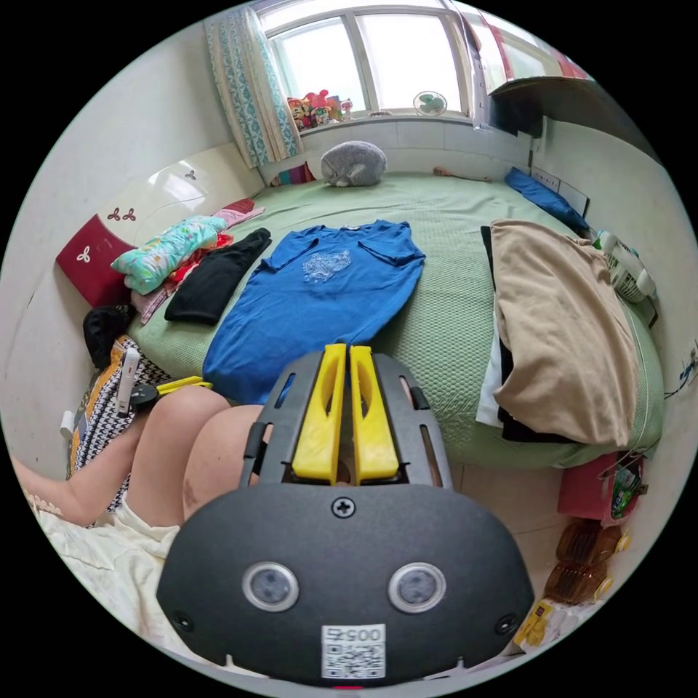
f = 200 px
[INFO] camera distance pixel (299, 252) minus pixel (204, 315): 0.087 m
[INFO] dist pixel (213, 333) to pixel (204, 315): 0.061 m
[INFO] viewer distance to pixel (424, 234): 0.495 m
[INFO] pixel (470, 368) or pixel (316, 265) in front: Pixel (470, 368)
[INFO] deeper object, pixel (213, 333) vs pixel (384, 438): Pixel (213, 333)
